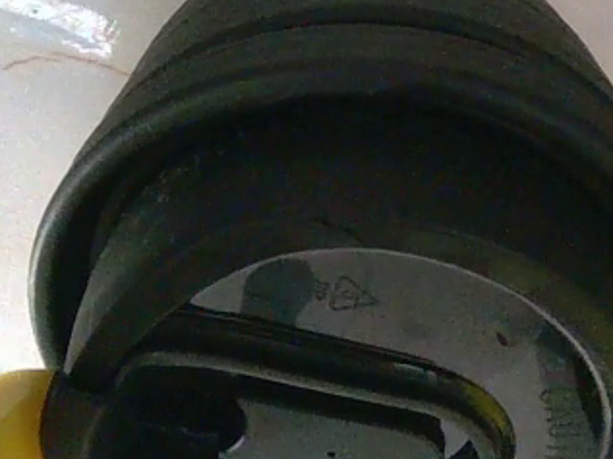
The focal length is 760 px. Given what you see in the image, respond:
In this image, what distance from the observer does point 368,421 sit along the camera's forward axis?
90 mm

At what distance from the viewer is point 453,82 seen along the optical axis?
0.08m

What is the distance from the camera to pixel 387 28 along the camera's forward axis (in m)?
0.08

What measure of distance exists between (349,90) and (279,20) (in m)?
0.02

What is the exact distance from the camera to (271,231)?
7.5 centimetres

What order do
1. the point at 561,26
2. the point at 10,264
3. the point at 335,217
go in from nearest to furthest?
the point at 335,217 < the point at 561,26 < the point at 10,264

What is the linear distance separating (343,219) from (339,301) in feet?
0.04

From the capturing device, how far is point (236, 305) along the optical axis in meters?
0.09

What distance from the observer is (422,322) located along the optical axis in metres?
0.08

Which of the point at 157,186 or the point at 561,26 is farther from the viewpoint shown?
the point at 561,26

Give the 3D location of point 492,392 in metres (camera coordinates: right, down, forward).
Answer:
(0.021, 0.019, 0.089)

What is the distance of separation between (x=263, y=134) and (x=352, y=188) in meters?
0.01

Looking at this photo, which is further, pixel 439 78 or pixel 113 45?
pixel 113 45

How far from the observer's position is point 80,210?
0.09 m

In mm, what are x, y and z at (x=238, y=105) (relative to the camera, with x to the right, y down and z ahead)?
(-7, -14, 83)

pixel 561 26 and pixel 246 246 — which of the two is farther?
pixel 561 26

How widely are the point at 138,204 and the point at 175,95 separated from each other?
1.3 centimetres

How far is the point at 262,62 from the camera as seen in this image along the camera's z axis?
0.08m

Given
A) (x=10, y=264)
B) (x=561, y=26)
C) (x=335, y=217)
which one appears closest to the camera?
(x=335, y=217)

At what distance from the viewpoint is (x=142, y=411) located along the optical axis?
9.2cm

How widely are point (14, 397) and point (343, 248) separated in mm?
40

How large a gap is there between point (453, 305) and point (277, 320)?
19mm

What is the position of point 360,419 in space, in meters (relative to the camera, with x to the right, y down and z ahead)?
(0.006, 0.022, 0.090)
